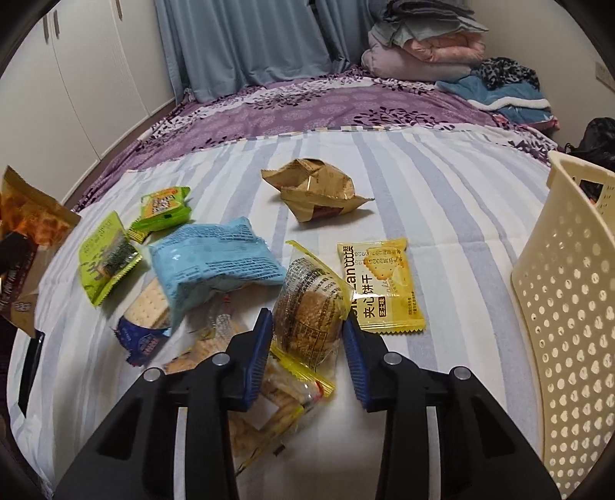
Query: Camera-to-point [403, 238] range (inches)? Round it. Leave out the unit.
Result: 7
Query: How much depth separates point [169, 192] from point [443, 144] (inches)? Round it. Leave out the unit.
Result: 2
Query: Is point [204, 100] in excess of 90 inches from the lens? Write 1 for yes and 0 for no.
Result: 0
